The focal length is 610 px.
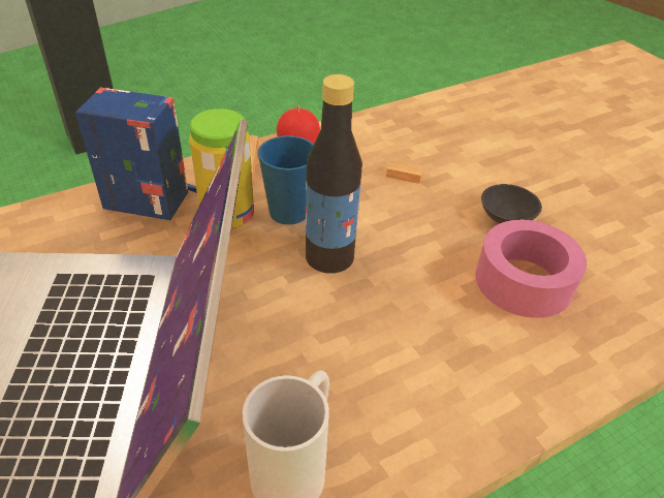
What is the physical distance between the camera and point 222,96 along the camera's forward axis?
99.46 inches

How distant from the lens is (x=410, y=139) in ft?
3.103

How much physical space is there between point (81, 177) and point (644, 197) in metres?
1.799

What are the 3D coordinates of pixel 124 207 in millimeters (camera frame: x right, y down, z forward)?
(-269, -54, 783)

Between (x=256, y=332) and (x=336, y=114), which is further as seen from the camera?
(x=256, y=332)

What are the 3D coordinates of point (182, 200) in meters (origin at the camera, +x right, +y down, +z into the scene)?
(-0.200, -0.064, 0.810)

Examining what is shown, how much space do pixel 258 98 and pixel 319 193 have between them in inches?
77.99

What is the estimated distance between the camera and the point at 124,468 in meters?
0.514

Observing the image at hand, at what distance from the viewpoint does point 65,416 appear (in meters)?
0.553

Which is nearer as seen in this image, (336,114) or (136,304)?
(336,114)

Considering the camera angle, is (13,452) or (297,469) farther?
(13,452)

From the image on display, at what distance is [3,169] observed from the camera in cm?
209.8

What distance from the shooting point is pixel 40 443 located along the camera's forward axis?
1.747ft

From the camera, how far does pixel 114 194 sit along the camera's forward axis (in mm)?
772

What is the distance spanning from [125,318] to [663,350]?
0.581m

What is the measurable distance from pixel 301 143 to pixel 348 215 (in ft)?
0.486

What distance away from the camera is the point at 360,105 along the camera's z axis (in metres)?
2.512
